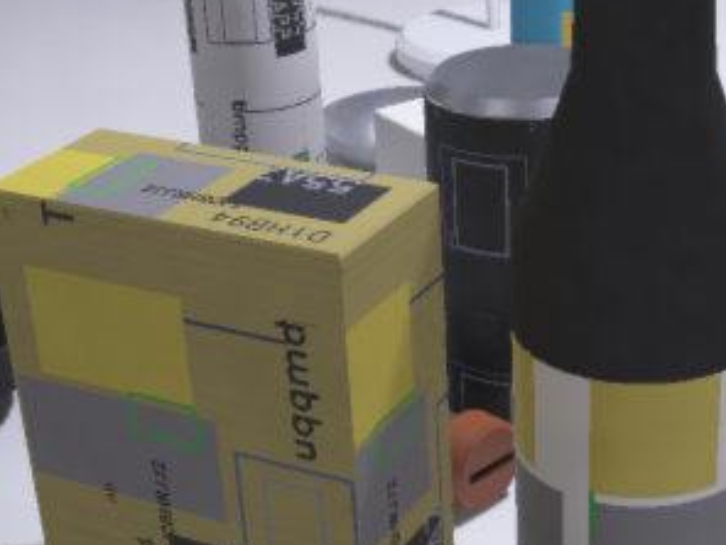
Which lies at a shorter distance from the camera: the can @ (x=253, y=40) or the bottle @ (x=638, y=330)?

the bottle

The spot at pixel (x=258, y=271) — depth?

11.8 inches

Guess how far the spot at pixel (x=79, y=543) is from the lens.

14.1 inches

Going by depth from the camera, is the spot at pixel (x=79, y=406) the nearer one relative to the spot at pixel (x=401, y=136)?

yep

Which one is deeper in the image, the spot at pixel (x=459, y=396) or the spot at pixel (x=594, y=160)?

the spot at pixel (x=459, y=396)

Tell me the distance between the camera and the spot at pixel (x=511, y=533).

19.6 inches

